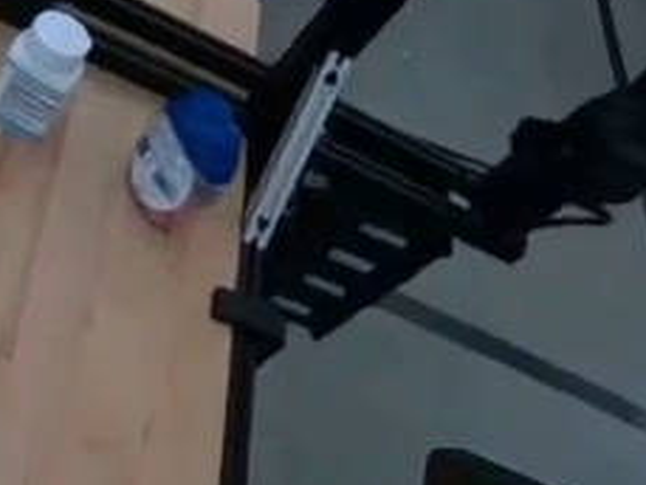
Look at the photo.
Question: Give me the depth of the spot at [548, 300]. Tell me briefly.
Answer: 2.6 m.

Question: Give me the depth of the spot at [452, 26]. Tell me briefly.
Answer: 3.1 m.

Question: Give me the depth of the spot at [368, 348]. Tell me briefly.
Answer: 2.0 m.

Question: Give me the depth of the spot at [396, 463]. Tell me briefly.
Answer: 1.9 m.

